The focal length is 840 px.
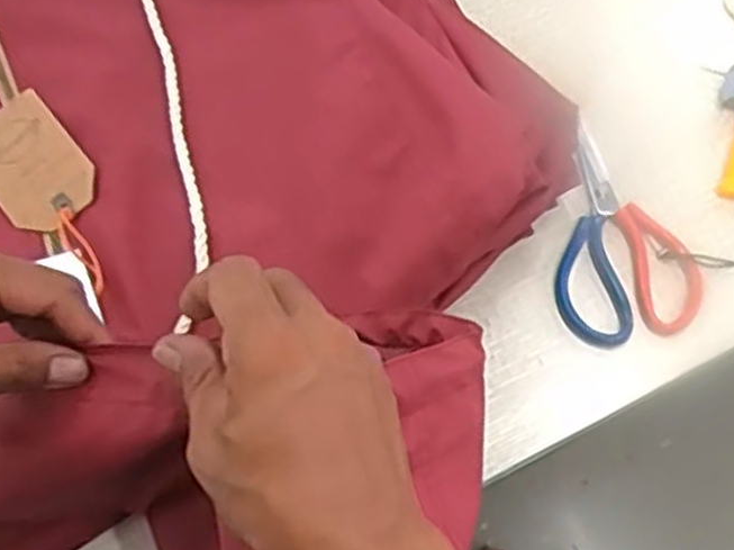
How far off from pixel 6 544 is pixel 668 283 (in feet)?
1.511

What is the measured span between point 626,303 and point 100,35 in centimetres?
42.0

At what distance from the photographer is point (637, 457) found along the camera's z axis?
50.42 inches

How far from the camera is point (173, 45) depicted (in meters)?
0.610

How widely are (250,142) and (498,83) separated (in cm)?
17.4

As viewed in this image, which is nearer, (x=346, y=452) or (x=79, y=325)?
(x=346, y=452)

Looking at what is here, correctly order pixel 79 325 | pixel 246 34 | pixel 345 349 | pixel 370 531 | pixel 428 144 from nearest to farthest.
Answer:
1. pixel 370 531
2. pixel 345 349
3. pixel 79 325
4. pixel 428 144
5. pixel 246 34

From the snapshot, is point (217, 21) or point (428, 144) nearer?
point (428, 144)

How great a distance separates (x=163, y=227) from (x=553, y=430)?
295 mm

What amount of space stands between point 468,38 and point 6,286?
1.186ft

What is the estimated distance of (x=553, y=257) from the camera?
0.633 metres

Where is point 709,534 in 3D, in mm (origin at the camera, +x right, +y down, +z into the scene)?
(518, 392, 1231)

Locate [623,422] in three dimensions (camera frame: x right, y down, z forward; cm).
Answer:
(40.4, 23.1, 129.1)

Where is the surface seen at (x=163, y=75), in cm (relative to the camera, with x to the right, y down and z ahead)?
(-13.5, -13.7, 59.6)

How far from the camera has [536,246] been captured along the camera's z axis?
0.636 meters

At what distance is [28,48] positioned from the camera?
0.604 meters

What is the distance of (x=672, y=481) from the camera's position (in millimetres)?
1261

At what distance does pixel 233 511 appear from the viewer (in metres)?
0.321

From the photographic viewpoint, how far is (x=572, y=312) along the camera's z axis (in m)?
0.619

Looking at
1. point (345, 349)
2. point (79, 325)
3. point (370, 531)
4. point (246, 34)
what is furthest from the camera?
point (246, 34)

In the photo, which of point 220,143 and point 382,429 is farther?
point 220,143

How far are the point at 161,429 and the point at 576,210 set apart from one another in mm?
363

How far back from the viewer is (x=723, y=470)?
4.083 ft
